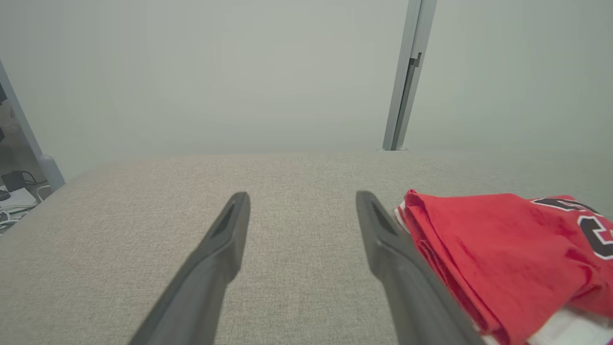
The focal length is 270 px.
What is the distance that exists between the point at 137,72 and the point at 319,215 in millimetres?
650

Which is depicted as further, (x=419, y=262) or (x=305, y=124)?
(x=305, y=124)

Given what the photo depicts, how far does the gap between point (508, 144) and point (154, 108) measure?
3.480 ft

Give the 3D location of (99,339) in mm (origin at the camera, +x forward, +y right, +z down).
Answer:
(190, -155, 125)

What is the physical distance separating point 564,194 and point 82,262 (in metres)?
0.600

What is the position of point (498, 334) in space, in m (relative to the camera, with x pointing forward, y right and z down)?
(0.174, 0.133, 0.112)

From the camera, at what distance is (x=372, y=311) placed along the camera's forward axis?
0.210m

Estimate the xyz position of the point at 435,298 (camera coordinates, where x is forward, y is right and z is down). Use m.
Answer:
(0.062, 0.031, 0.030)

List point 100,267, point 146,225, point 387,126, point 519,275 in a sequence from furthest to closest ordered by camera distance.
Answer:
point 387,126
point 146,225
point 100,267
point 519,275

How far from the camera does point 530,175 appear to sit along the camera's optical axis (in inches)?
15.99

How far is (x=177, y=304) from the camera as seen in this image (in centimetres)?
6.0

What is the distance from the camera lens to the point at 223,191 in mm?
355

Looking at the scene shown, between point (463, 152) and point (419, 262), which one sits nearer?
point (419, 262)

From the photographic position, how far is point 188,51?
66.3 cm

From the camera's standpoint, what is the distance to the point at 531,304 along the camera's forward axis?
6.89 inches

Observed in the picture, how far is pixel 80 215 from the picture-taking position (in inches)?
12.66

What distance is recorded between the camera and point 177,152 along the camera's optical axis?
775 mm

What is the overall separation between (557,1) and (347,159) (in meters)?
0.753

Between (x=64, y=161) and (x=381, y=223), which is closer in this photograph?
(x=381, y=223)

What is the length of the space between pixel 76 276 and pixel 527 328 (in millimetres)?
365

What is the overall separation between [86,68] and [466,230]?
87.5cm

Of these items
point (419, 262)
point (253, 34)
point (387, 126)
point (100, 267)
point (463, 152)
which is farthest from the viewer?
point (387, 126)

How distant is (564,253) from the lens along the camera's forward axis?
19.3 cm
